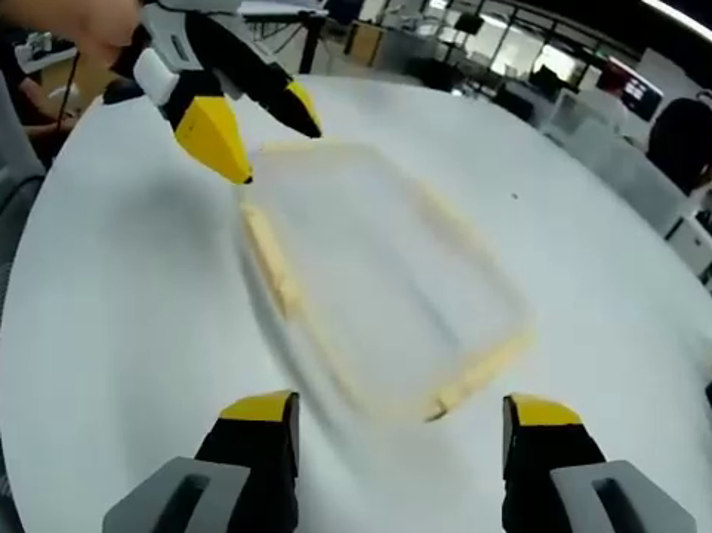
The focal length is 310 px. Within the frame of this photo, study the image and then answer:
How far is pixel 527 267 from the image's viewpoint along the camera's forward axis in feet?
0.918

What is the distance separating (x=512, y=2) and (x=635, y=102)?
378.2 cm

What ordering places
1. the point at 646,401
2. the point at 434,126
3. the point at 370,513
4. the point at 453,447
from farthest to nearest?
the point at 434,126 → the point at 646,401 → the point at 453,447 → the point at 370,513

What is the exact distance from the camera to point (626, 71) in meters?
1.605

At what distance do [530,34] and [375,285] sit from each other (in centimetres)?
622.1

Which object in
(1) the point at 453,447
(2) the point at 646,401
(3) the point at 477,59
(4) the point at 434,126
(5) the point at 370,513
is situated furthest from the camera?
(3) the point at 477,59

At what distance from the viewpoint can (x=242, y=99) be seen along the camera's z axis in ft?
1.373

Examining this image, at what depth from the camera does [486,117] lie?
69.8cm

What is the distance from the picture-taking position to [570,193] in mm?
482

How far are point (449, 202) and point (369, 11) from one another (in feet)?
19.223

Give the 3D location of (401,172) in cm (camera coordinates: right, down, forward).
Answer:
(5.2, -10.9, 34.9)

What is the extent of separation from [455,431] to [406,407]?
0.032 metres

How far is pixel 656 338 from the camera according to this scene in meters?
0.248

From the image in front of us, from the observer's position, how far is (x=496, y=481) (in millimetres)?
134

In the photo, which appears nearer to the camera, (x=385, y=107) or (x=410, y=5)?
(x=385, y=107)

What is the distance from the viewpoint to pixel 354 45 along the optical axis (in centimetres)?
423.5

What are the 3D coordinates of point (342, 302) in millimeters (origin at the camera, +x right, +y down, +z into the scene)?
(-9, 24, 205)

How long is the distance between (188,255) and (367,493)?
18.7 centimetres

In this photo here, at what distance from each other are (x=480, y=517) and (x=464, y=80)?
17.742 ft

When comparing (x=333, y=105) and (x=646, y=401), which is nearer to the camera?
(x=646, y=401)

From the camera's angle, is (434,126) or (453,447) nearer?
(453,447)

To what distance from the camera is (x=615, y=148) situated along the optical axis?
0.659m

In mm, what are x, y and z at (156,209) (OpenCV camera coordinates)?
(-171, -46, 224)
